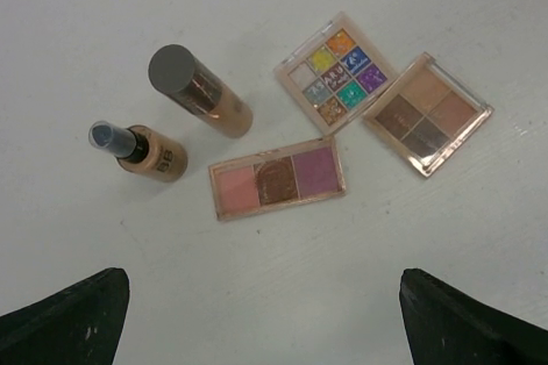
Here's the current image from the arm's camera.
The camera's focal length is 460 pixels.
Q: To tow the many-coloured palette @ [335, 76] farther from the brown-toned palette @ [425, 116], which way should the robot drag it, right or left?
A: Left.
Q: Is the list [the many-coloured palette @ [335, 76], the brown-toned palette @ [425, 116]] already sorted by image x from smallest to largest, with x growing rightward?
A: Yes.
